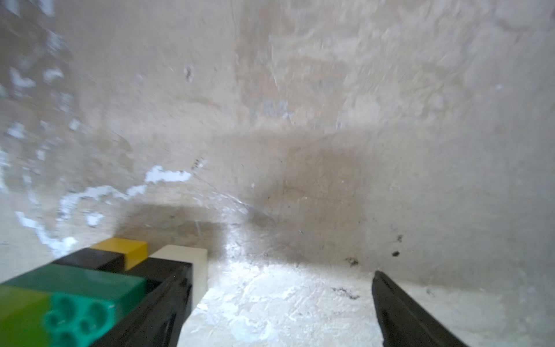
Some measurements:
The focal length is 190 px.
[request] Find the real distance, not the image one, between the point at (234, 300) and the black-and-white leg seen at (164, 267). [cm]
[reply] 5.6 cm.
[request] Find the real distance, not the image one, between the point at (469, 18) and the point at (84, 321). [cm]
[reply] 25.0 cm.
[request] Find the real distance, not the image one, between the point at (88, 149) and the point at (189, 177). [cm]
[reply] 8.5 cm.
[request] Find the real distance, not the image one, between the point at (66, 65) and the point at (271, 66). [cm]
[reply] 15.8 cm.
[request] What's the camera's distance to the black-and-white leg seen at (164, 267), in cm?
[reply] 11.9 cm.
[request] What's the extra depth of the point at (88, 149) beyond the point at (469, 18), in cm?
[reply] 3.8 cm.
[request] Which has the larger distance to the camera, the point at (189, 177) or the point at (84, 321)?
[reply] The point at (189, 177).
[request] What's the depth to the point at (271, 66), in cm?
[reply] 12.8 cm.
